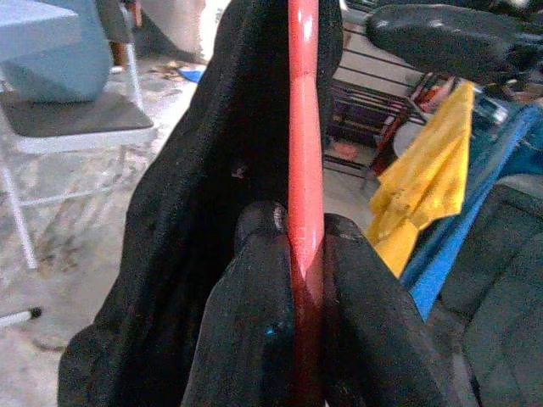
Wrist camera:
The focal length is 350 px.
Seen from the camera, point (22, 75) lies at a depth of 89.7 cm.
Seen from the camera, point (19, 134) lies at a depth of 82.1 cm.
Seen from the camera, point (287, 324) lies at a depth of 5.7 cm.
Seen from the camera, point (66, 244) lies at a depth of 103.9 cm.
Seen from the camera, point (357, 286) lies at a depth of 6.3 cm.
Seen from the camera, point (349, 268) lies at a depth of 6.7 cm.
